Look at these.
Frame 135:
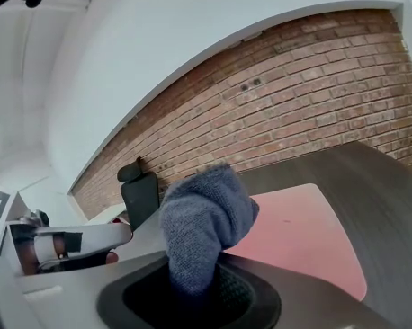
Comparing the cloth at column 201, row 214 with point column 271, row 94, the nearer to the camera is the cloth at column 201, row 214.
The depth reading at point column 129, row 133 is 110.1 cm.
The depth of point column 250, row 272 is 6.1 cm.
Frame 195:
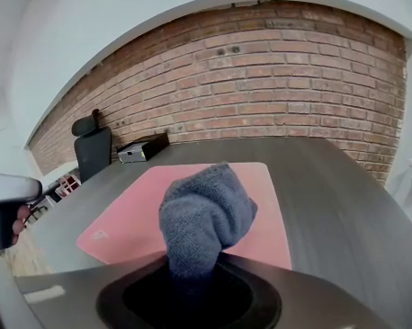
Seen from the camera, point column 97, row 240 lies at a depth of 22.0 cm.
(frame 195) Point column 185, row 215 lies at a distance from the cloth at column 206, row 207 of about 1.5 cm.
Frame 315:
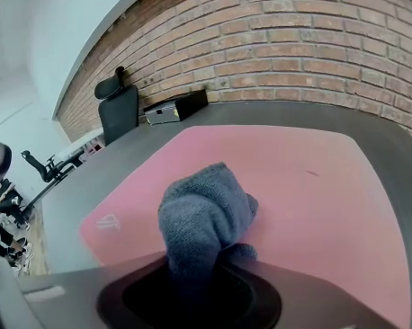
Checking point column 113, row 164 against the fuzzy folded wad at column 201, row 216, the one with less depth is the fuzzy folded wad at column 201, row 216.
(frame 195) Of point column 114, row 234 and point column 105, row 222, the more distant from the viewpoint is point column 105, row 222.
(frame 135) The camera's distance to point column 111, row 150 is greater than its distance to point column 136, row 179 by 17.5 cm.
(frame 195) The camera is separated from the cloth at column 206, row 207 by 8.8 cm.
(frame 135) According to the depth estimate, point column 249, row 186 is 61.0 cm from the camera.
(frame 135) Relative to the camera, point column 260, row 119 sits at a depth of 71.7 cm.
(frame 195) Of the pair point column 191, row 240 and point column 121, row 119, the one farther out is point column 121, row 119.
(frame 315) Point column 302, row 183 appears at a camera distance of 16.7 cm.
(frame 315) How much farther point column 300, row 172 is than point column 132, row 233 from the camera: 3.8 cm.
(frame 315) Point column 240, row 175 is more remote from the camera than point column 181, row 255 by 13.3 cm.
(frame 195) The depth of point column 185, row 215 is 8.2 cm.
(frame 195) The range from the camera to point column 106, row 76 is 74.4 cm.
